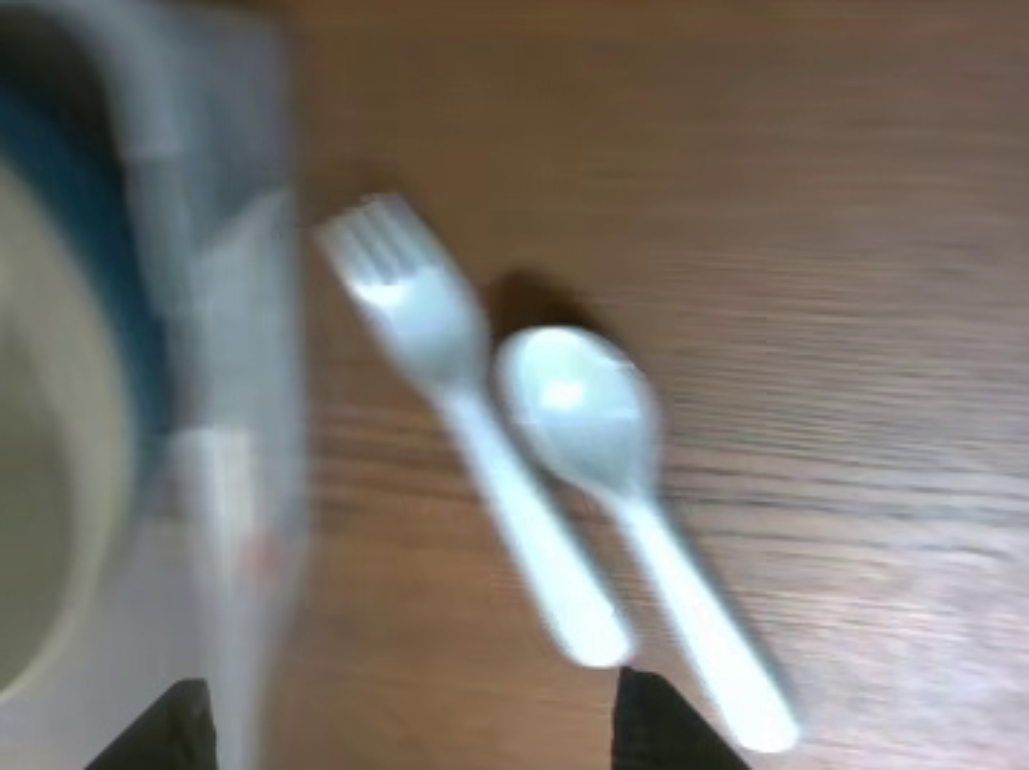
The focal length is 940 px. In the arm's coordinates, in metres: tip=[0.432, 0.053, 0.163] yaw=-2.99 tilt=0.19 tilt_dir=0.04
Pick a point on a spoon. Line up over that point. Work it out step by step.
Spoon: at (575, 387)
Where the gripper would land: (513, 266)
Offset right in the image ≈ 0.019 m
Offset up in the image ≈ -0.030 m
Image right, in the arm's axes = (cos(yaw), sin(yaw)) = (cos(-2.99), sin(-2.99)) = (-0.989, -0.151)
Image up, in the arm's axes = (-sin(yaw), cos(yaw)) = (0.151, -0.989)
Move = offset right × image right + offset up × image up = 0.019 × (-0.989, -0.151) + (-0.030) × (0.151, -0.989) = (-0.023, 0.027) m
New position = tip + move = (0.432, 0.053) + (-0.023, 0.027) = (0.409, 0.080) m
Distance to move = √((-0.023)² + 0.027²) = 0.035 m
Lined up before moving (within 0.02 m)? 0.035 ≥ 0.02, so no
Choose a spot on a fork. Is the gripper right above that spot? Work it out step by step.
Fork: at (407, 286)
Where the gripper would land: (513, 266)
Offset right in the image ≈ -0.028 m
Offset up in the image ≈ -0.006 m
Image right, in the arm's axes = (cos(yaw), sin(yaw)) = (cos(-2.99), sin(-2.99)) = (-0.989, -0.151)
Image up, in the arm's axes = (-sin(yaw), cos(yaw)) = (0.151, -0.989)
Move = offset right × image right + offset up × image up = -0.028 × (-0.989, -0.151) + (-0.006) × (0.151, -0.989) = (0.027, 0.010) m
New position = tip + move = (0.432, 0.053) + (0.027, 0.010) = (0.459, 0.063) m
Distance to move = √(0.027² + 0.010²) = 0.029 m
Lined up (within 0.02 m)? 0.029 ≥ 0.02, so no
